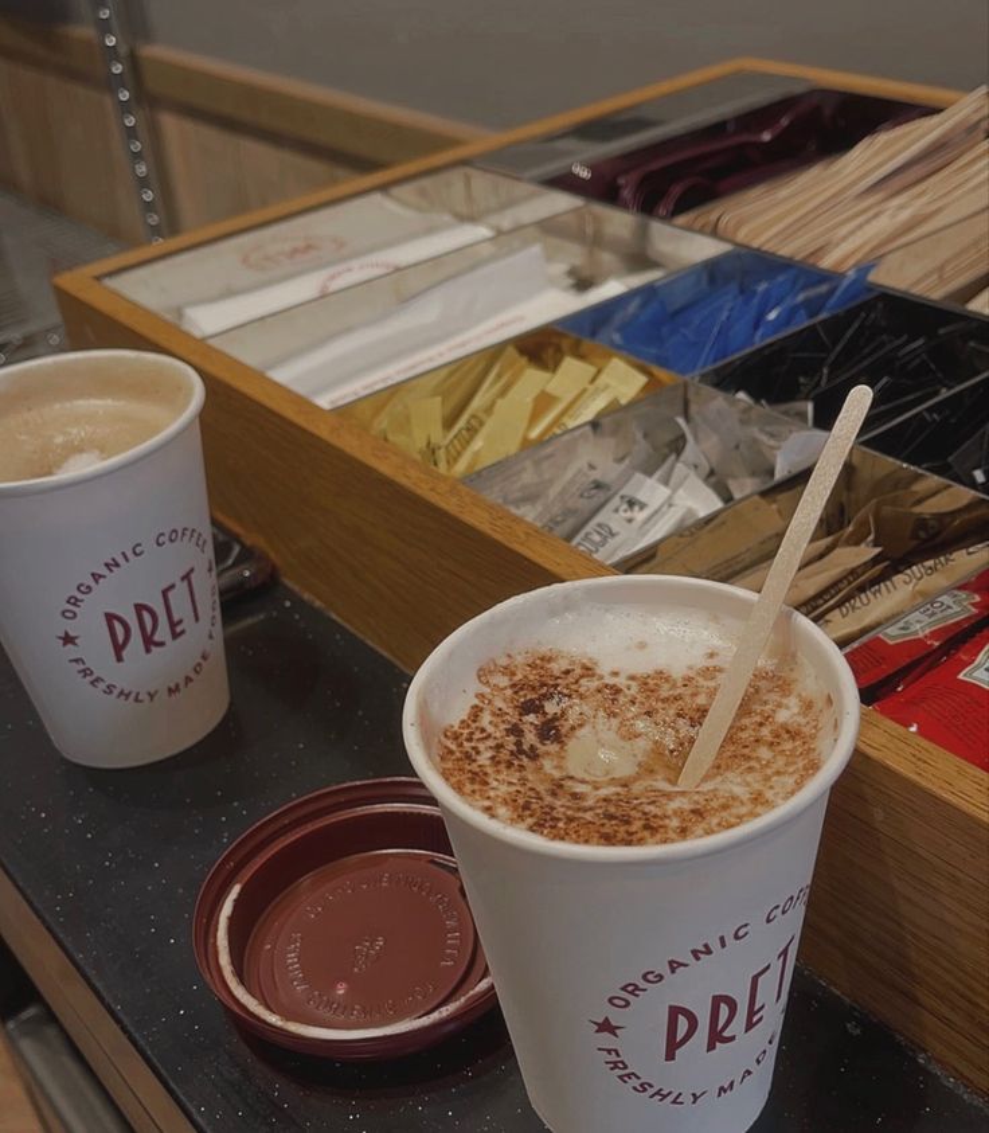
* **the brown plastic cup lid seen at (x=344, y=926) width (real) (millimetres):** 77
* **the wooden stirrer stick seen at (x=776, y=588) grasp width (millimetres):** 5
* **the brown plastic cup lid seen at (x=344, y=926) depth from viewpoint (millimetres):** 498
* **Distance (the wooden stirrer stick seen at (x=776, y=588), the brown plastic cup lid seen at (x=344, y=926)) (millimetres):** 158
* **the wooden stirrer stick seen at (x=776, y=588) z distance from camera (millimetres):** 414
